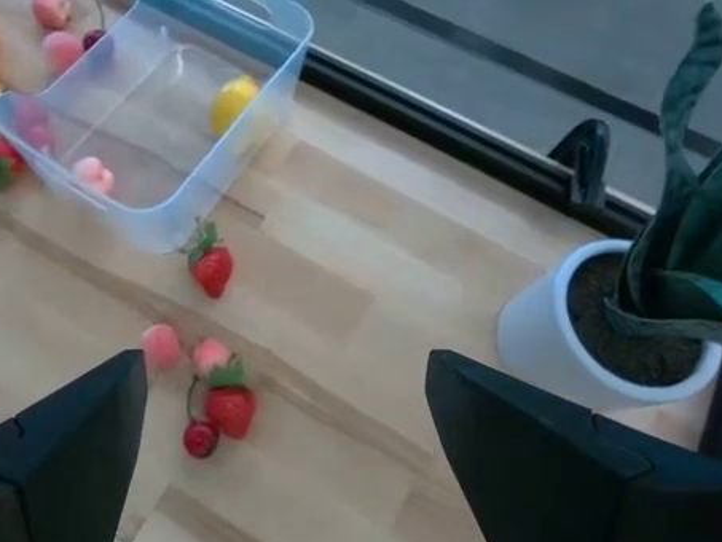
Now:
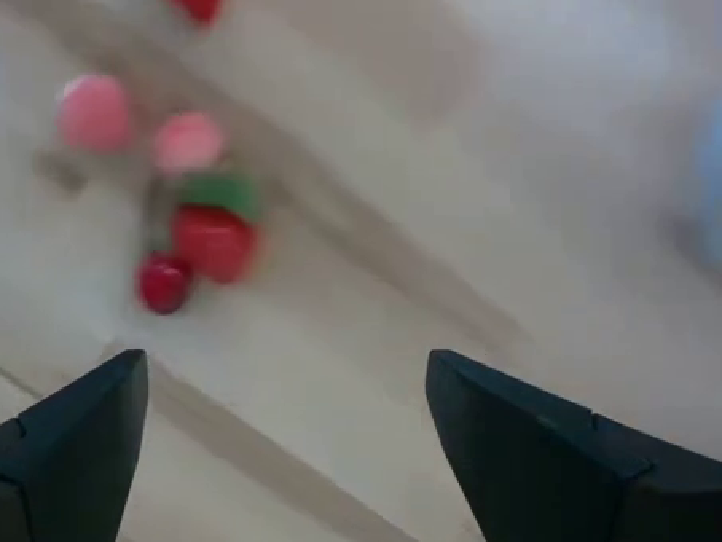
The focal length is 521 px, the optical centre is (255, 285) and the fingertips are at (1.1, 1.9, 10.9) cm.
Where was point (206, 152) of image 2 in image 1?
[223, 357]
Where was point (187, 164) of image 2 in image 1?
[213, 366]
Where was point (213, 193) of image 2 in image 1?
[229, 378]
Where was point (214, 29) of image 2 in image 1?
[222, 298]
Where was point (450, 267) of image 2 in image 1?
[375, 417]
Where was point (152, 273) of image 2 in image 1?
[192, 432]
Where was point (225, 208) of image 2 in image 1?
[236, 386]
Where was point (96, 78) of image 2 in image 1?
[162, 325]
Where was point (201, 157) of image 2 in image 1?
[220, 360]
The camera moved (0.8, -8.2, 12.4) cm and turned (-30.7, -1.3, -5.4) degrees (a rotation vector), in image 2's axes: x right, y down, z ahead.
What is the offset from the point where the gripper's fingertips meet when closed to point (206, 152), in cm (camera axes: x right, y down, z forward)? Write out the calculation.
Same point in image 1: (223, 357)
Lens distortion: small
Without the rotation = (223, 357) rotated by (30.7, 1.3, 5.4) degrees = (240, 63)
Parallax in y = 63 − 152 = -89 px
Pixels from centre = 63 − 285 = -222 px
Depth = (focal length × move down − pixels from centre × move ahead) / parallax = (521 × (-8.2) − (-222) × 12.4) / (-89) = (-4272.2 − (-2752.8)) / (-89) = -1519.4 / (-89) = 17.1 cm
Right of the camera = (x − centre x) × depth / focal length = (206 − 255) × 17.1 / 521 = -1.6 cm
Down from the camera = (y − centre y) × depth / focal length = (152 − 285) × 17.1 / 521 = -4.4 cm
Offset = (right, down, depth) − fingertips = (-1.6, -4.4, 17.1) − (1.1, 1.9, 10.9) = (-2.7, -6.3, 6.2) cm
Between the fingers? no
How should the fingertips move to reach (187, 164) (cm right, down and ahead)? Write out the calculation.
Same point in image 1: (213, 366)
Lens distortion: small
Without the rotation = (213, 366) rotated by (30.7, 1.3, 5.4) degrees = (229, 72)
Parallax in y = 72 − 164 = -92 px
Pixels from centre = 72 − 285 = -213 px
Depth = (focal length × move down − pixels from centre × move ahead) / parallax = (521 × (-8.2) − (-213) × 12.4) / (-92) = (-4272.2 − (-2641.2)) / (-92) = -1631 / (-92) = 17.7 cm
Right of the camera = (x − centre x) × depth / focal length = (187 − 255) × 17.7 / 521 = -2.3 cm
Down from the camera = (y − centre y) × depth / focal length = (164 − 285) × 17.7 / 521 = -4.1 cm
Offset = (right, down, depth) − fingertips = (-2.3, -4.1, 17.7) − (1.1, 1.9, 10.9) = (-3.4, -6.0, 6.8) cm
Between the fingers? no
